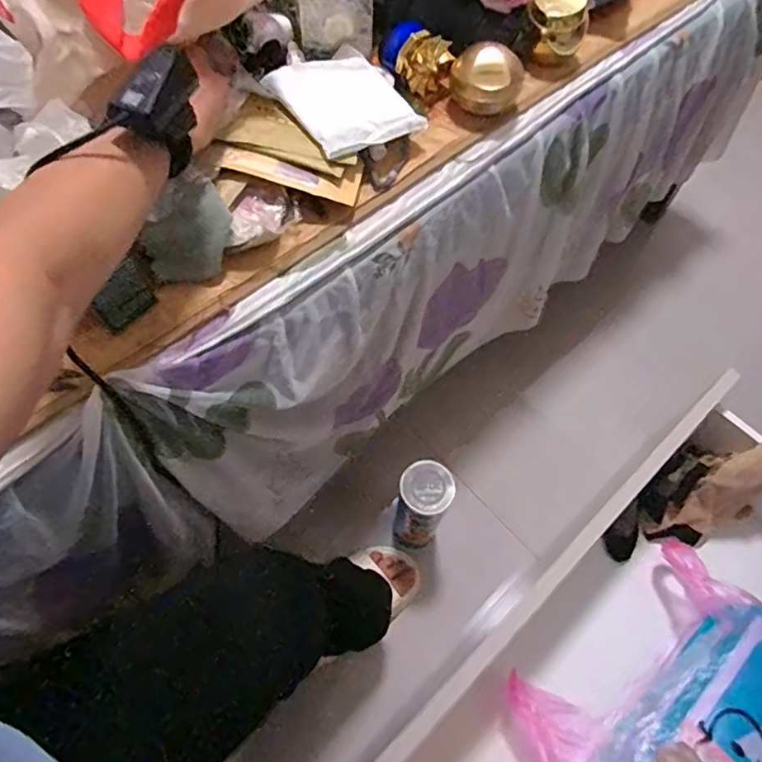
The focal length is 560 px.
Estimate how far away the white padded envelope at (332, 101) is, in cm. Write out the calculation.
Edge pixels: (260, 81), (425, 125)
True span ≈ 16.9 cm
Apparent span = sqrt((425 - 260)^2 + (125 - 81)^2) = 171 px
Distance from the camera = focal length * true span / apparent span = 560 * 16.9 / 171 = 55.3 cm
